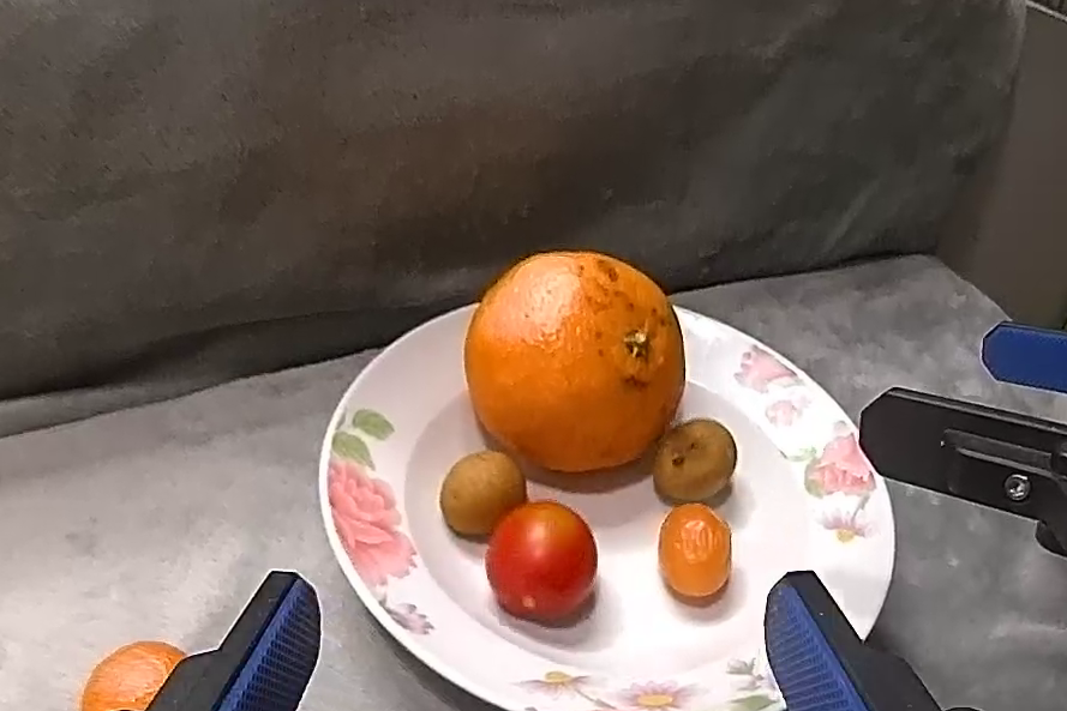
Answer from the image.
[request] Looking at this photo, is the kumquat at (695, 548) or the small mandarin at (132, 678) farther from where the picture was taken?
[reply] The kumquat.
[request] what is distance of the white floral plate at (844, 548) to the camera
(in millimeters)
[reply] About 213 millimeters.
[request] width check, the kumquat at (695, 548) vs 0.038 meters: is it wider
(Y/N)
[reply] N.
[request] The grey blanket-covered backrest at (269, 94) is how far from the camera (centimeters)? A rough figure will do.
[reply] About 21 centimeters.
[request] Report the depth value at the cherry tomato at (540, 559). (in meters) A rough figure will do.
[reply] About 0.20 meters.
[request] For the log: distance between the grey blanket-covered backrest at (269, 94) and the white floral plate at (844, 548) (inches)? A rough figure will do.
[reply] About 9 inches.
